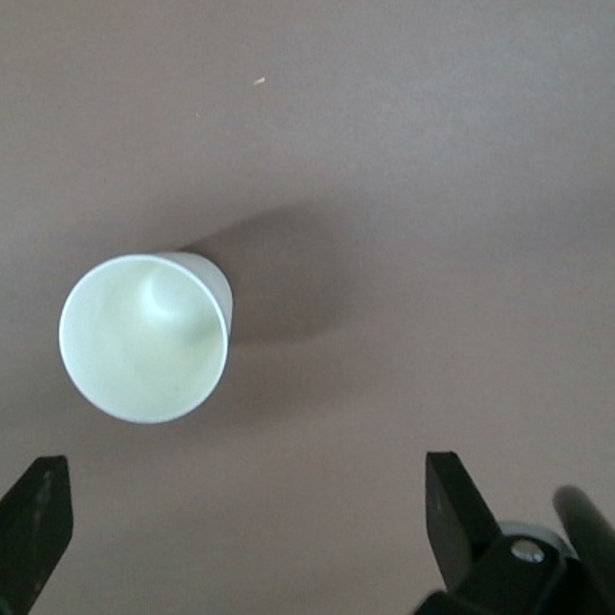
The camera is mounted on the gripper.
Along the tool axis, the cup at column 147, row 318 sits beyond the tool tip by 18.1 centimeters.
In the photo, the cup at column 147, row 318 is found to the left of the gripper.
